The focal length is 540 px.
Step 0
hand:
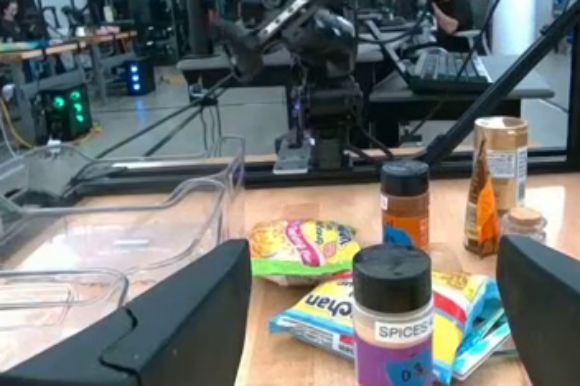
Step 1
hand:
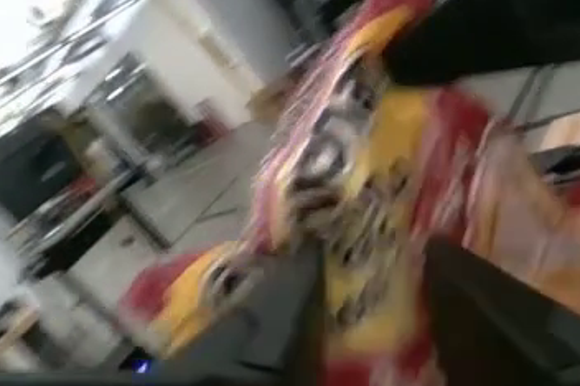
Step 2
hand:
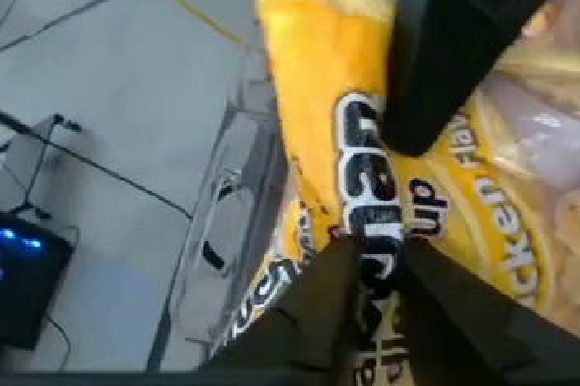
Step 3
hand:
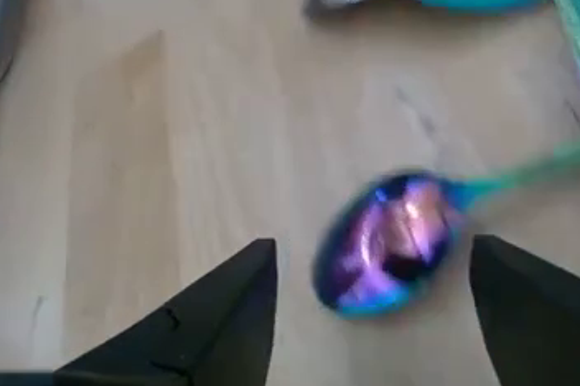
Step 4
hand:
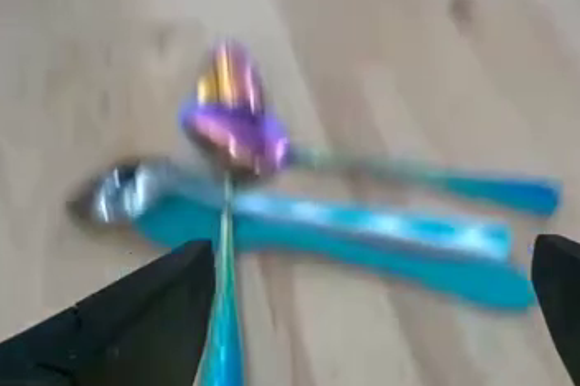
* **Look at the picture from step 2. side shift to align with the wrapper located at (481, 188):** Right: 2.7 cm.
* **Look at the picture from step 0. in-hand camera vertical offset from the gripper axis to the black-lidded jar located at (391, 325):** Down: 12.9 cm.
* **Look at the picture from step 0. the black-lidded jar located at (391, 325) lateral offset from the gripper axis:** Right: 2.8 cm.
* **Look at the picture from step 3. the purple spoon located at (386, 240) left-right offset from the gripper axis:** Right: 0.6 cm.
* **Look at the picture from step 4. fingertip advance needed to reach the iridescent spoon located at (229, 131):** 14.0 cm.
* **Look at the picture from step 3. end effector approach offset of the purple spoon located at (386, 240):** 1.7 cm.
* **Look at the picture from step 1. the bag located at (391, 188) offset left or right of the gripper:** Right: 0.6 cm.
